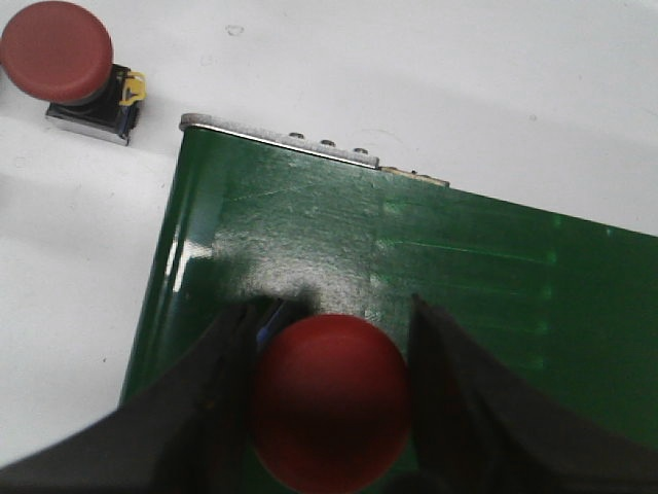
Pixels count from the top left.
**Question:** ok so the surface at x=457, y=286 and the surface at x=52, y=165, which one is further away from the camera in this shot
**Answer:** surface at x=52, y=165

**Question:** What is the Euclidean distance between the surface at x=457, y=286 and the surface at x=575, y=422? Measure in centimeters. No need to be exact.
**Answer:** 14

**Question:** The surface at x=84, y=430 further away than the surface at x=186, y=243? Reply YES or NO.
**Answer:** NO

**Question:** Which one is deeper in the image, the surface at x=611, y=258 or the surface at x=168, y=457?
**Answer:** surface at x=611, y=258

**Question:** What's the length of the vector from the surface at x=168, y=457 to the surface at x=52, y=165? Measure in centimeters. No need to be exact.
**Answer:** 23

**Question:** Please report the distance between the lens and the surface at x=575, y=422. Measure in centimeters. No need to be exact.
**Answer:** 7

